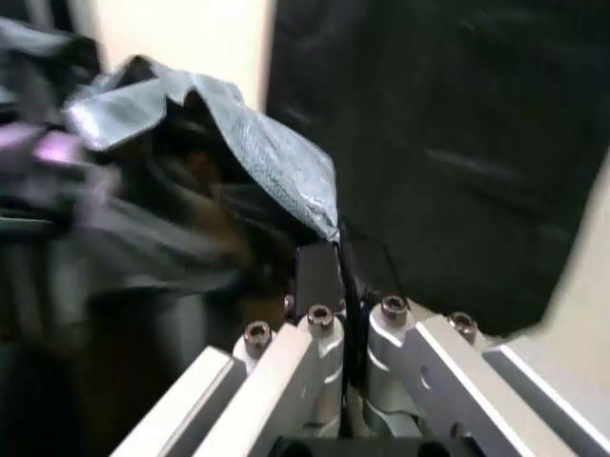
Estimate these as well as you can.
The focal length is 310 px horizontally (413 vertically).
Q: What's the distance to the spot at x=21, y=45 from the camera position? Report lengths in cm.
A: Approximately 60.5 centimetres
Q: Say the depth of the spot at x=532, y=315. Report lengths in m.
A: Approximately 0.277 metres
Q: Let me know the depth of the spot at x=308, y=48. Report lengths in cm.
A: Approximately 32.1 centimetres
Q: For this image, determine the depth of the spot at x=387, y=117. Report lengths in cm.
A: Approximately 29.6 centimetres
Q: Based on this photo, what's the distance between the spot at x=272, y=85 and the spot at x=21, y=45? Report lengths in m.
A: Approximately 0.588 metres
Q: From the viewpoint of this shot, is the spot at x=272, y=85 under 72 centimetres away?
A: Yes
